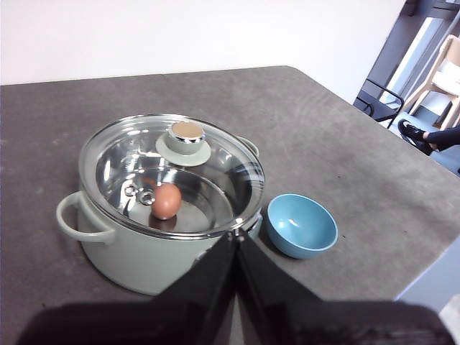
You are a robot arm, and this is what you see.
Quick one: fingertip distance to the lid located at (173, 173)? [cm] Round it. Format: JSON
=> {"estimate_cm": 41}
In a straight line, how far is the brown egg located at (166, 200) from the fingertips? [cm] Round it. Format: JSON
=> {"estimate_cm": 35}
Must the jaws be moved left so they line up with the steamer located at (144, 251)? Format: JSON
=> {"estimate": true}
Forward distance along the approach axis, fingertips to the steamer located at (144, 251)? [cm] Round it. Format: JSON
=> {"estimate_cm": 19}
how much up/down does the arm need to go, in the gripper frame, to face the steamer located at (144, 251) straight on
[cm] Round it. Format: JSON Use signs: + is up.
=> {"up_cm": -13}
